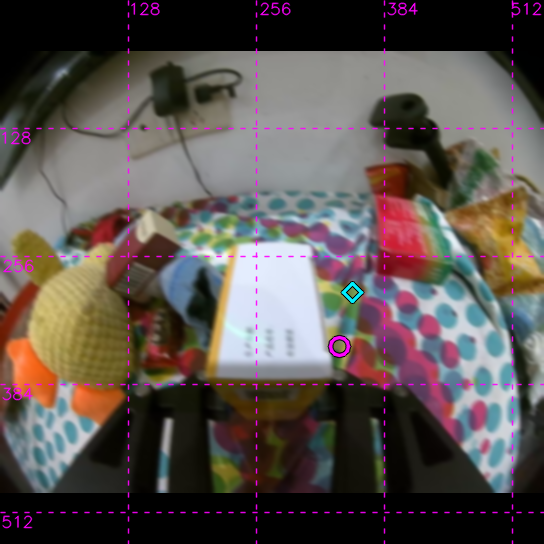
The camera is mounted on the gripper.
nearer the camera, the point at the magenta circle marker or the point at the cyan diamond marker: The point at the magenta circle marker.
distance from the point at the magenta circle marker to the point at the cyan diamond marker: 4.1cm.
